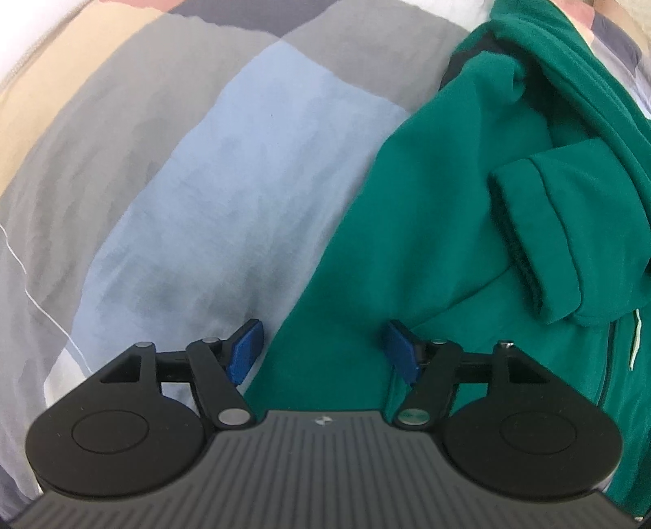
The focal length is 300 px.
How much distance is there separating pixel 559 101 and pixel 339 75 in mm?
212

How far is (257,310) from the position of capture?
159mm

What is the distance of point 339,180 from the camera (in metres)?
0.184

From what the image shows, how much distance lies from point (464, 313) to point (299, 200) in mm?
117

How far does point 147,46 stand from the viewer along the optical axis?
196mm

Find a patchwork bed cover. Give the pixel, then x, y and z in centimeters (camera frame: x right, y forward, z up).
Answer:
[244,183], at (-4.8, 17.4, 4.3)

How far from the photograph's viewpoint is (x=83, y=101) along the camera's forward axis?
0.571 feet

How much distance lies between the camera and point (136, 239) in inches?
6.10

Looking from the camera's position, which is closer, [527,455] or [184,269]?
[527,455]

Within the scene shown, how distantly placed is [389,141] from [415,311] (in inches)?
3.82

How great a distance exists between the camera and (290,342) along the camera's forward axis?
0.155m

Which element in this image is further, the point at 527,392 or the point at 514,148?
the point at 514,148

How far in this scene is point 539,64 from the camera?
18.2 centimetres

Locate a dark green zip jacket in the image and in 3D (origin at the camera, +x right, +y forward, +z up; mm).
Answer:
(427, 244), at (56, 162, 6)

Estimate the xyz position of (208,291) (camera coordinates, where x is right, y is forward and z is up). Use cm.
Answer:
(-6.3, 15.6, -2.0)

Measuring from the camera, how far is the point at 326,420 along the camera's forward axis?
6.0 centimetres

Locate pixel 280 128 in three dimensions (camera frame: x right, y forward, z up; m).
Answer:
(-0.029, 0.187, 0.083)

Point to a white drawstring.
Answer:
(635, 342)

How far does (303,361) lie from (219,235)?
0.083 metres

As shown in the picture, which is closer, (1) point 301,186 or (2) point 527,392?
(2) point 527,392
